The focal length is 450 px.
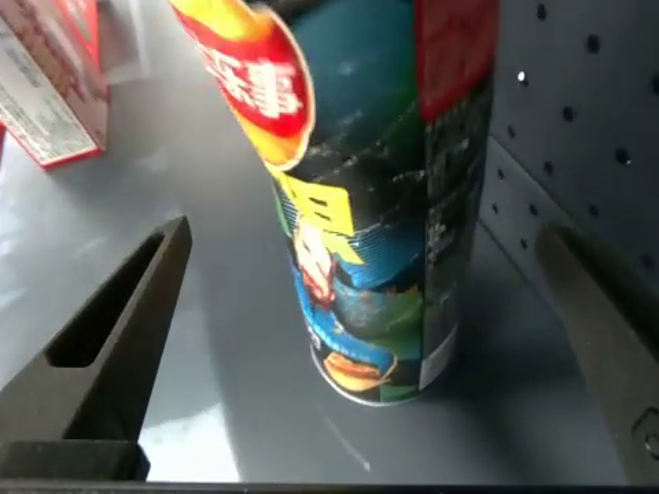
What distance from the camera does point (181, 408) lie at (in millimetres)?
218

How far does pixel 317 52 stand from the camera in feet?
0.224

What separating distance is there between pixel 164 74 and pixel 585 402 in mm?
386

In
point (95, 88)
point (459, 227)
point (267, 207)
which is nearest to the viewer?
point (459, 227)

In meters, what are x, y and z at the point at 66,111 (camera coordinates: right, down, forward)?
(-0.179, -0.092, 0.306)

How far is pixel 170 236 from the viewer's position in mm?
111

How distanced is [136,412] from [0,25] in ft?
0.898

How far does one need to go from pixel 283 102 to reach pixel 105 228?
25.6cm

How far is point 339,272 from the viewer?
11.7cm

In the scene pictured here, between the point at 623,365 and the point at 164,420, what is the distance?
0.649ft

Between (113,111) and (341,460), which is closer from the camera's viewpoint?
(341,460)

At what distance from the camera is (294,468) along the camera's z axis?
0.642ft

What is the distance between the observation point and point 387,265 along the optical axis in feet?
0.368

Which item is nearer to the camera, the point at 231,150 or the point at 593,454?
the point at 593,454

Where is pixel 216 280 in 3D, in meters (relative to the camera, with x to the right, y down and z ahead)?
(-0.065, 0.019, 0.258)

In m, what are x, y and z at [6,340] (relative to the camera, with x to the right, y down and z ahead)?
(-0.182, 0.053, 0.252)

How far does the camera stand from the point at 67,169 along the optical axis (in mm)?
331

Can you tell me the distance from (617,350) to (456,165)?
49mm

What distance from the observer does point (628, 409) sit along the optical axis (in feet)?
0.275

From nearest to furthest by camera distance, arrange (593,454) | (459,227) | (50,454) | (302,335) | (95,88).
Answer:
(50,454) → (459,227) → (593,454) → (302,335) → (95,88)

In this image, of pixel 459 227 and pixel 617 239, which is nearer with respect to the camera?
pixel 459 227

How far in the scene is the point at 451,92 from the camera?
80 mm

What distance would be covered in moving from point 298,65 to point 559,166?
124 mm
